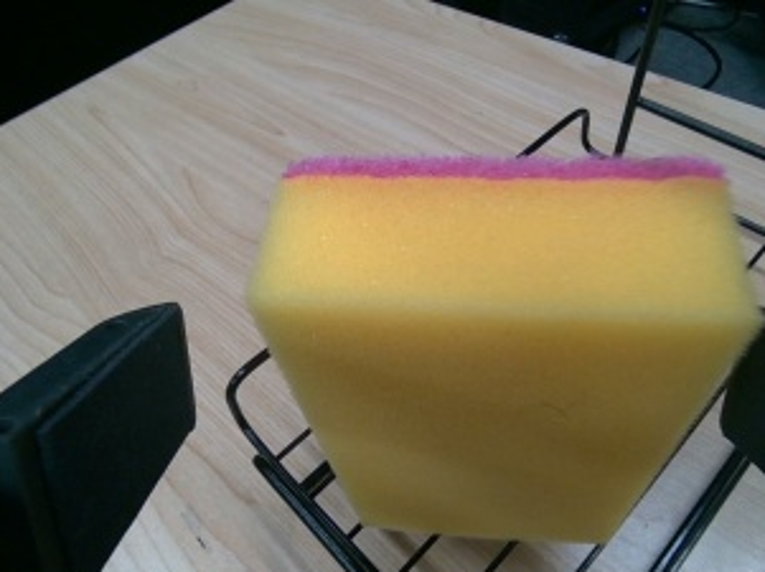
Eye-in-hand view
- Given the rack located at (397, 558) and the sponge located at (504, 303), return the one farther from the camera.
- Of the two, the rack located at (397, 558) and the sponge located at (504, 303), the farther is the rack.
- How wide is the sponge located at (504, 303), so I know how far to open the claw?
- The width across the sponge located at (504, 303) works out to 6.6 centimetres.
